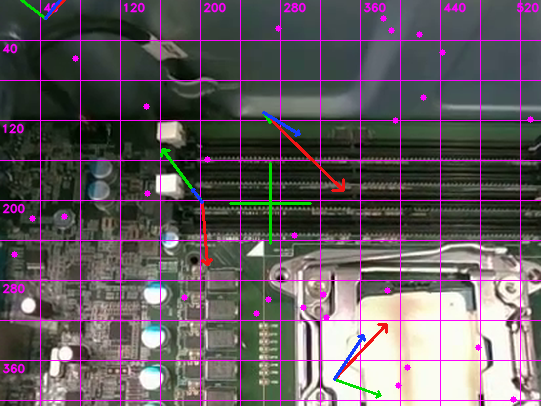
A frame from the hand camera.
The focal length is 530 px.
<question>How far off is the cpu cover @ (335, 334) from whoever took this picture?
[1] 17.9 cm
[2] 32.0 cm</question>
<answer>1</answer>
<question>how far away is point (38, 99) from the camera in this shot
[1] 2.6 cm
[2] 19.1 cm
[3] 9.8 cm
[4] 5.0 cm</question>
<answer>2</answer>
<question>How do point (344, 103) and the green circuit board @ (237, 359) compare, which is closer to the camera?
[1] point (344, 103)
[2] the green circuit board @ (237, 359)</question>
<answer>2</answer>
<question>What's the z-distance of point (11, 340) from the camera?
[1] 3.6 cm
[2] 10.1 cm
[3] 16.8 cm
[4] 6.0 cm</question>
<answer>3</answer>
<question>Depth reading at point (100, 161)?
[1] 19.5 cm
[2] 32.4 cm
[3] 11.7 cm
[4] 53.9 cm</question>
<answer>1</answer>
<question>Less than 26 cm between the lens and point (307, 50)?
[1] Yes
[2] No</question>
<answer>1</answer>
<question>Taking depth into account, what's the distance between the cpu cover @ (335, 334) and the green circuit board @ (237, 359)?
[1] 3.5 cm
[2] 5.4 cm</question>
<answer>1</answer>
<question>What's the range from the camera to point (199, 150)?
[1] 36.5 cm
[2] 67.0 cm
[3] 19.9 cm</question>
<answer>3</answer>
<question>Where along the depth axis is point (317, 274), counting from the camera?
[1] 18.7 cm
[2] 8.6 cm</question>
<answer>1</answer>
